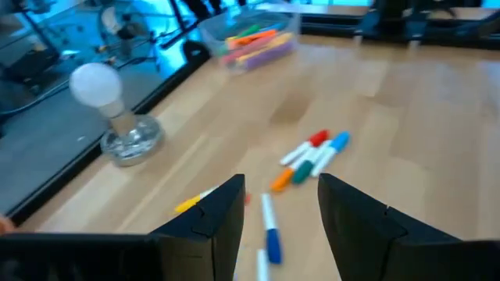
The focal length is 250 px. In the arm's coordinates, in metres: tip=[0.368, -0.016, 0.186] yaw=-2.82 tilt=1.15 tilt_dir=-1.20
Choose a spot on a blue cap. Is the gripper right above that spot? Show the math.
Blue cap: pixel (270, 232)
Going straight down, the gripper lands: below the image
Gap right in the image: about -0.010 m
Gap up in the image: about 0.067 m
Image right, in the arm's axes = (cos(yaw), sin(yaw)) = (cos(-2.82), sin(-2.82)) = (-0.949, -0.316)
Image up, in the arm's axes = (-sin(yaw), cos(yaw)) = (0.316, -0.949)
Move = gap right * image right + gap up * image up = -0.010 * (-0.949, -0.316) + 0.067 * (0.316, -0.949) = (0.031, -0.060) m
Target = tip + move = (0.368, -0.016) + (0.031, -0.060) = (0.399, -0.076) m
Length of the move = sqrt(0.031^2 + (-0.060)^2) = 0.068 m
Lined up (within 0.02 m)? 0.068 >= 0.02, so no
